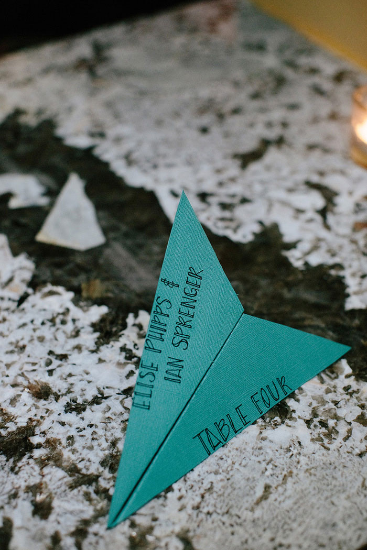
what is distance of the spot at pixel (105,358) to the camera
around 22.3 cm
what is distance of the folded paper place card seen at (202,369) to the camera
around 20.4 cm
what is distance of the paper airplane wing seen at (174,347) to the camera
around 20.2 cm
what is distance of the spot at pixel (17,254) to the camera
around 26.1 cm
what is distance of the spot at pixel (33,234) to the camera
around 27.0 cm
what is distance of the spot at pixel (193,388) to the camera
around 20.1 cm
